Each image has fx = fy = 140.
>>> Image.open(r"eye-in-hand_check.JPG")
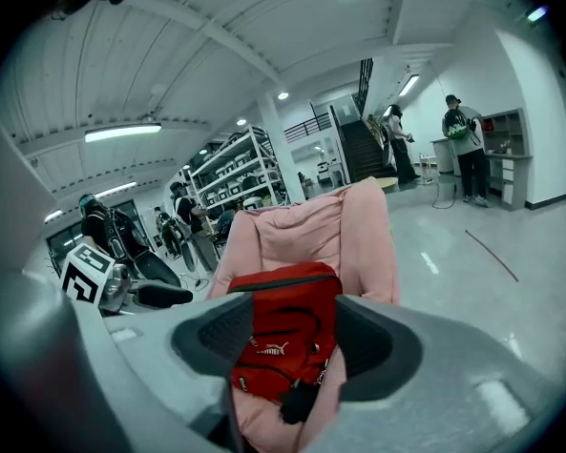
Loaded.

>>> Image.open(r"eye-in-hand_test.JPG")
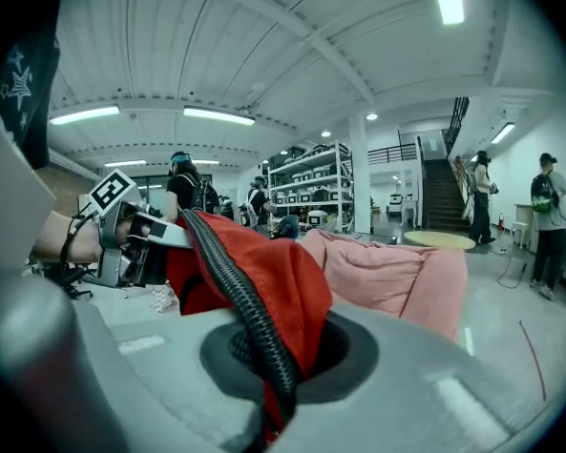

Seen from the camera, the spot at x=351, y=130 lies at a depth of 224 centimeters.
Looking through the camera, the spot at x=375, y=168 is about 632 centimeters away.
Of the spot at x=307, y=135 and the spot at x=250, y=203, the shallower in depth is the spot at x=250, y=203.
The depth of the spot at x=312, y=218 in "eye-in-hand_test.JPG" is 257 centimeters.
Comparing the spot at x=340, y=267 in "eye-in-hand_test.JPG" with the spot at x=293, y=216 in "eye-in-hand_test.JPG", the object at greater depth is the spot at x=293, y=216 in "eye-in-hand_test.JPG".
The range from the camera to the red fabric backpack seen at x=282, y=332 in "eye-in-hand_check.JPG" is 31 centimeters.
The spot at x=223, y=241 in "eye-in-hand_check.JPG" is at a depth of 236 centimeters.
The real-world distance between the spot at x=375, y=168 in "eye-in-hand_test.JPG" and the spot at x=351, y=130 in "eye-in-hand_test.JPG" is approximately 549 centimeters.
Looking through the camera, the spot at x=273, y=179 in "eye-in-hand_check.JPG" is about 246 centimeters away.
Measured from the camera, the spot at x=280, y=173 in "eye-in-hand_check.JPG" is 266 centimeters away.
